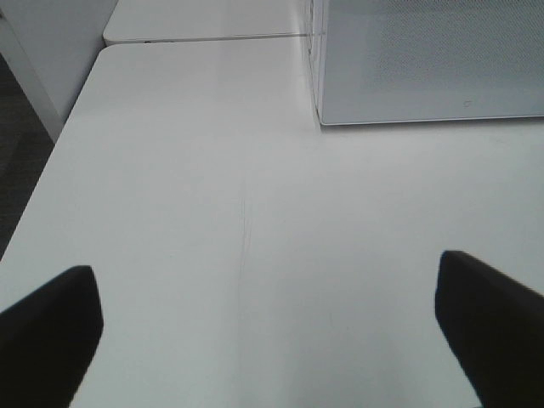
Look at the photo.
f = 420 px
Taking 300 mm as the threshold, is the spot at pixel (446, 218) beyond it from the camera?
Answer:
Yes
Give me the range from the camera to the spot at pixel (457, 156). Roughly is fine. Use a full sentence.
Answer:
Along the camera's viewing axis, the spot at pixel (457, 156) is 497 mm out.
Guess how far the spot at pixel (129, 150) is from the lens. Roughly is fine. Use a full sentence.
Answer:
Judging by eye, the spot at pixel (129, 150) is 543 mm from the camera.
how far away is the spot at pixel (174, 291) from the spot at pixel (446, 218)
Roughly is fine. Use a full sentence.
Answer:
A straight line from the spot at pixel (446, 218) to the spot at pixel (174, 291) would be 285 mm long.
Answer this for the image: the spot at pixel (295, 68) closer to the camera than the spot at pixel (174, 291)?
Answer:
No
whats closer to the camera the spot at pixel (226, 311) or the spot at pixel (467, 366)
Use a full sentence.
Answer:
Between the spot at pixel (226, 311) and the spot at pixel (467, 366), the one that comes first in depth is the spot at pixel (467, 366).
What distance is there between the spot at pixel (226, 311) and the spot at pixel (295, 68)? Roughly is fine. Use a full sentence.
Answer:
Between the spot at pixel (226, 311) and the spot at pixel (295, 68), the distance is 404 mm.
